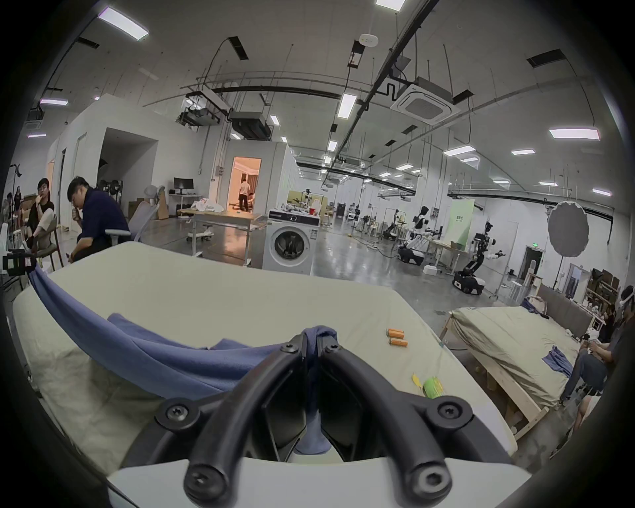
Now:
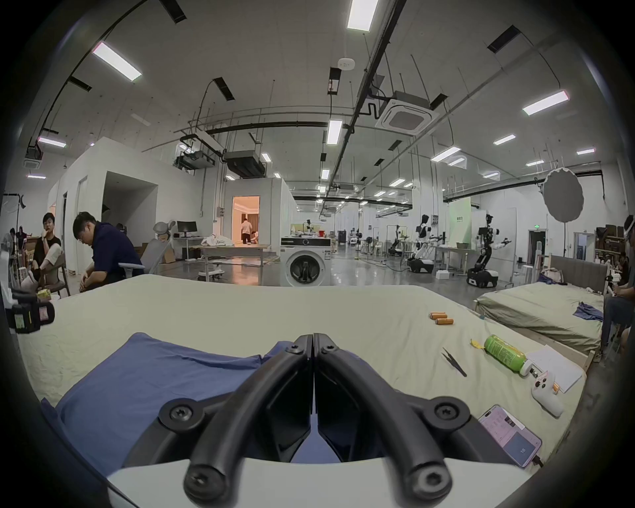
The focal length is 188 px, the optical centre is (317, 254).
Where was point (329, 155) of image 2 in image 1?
[339, 128]
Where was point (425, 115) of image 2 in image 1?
[445, 108]
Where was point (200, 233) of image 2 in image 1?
[196, 191]
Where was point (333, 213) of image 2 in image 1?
[336, 184]
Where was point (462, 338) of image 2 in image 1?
[406, 368]
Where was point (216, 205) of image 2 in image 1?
[215, 163]
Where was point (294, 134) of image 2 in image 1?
[307, 100]
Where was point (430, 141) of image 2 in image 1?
[446, 133]
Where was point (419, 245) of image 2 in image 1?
[413, 235]
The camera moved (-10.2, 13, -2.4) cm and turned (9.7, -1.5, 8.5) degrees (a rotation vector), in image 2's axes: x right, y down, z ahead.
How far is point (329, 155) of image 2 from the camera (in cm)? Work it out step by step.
Same point in image 1: (339, 128)
Lens distortion: too large to triangulate
Depth by eye ≈ 855.8 cm
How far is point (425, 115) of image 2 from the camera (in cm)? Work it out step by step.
Same point in image 1: (445, 108)
Lens distortion: too large to triangulate
Depth by eye ≈ 252.7 cm
